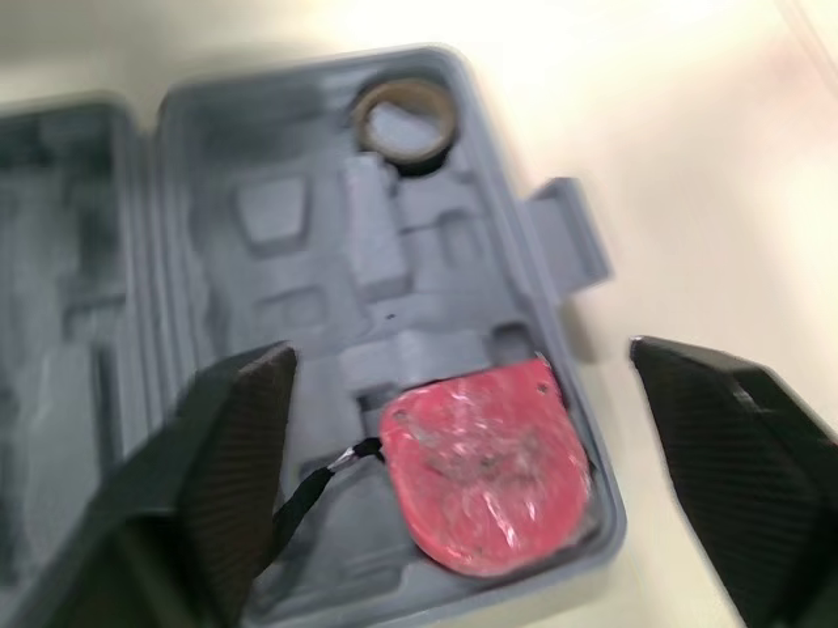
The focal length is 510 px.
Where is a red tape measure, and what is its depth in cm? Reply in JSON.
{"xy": [491, 478], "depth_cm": 15.0}
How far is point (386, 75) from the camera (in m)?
0.20
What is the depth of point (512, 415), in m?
0.16
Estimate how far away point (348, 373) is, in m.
0.17
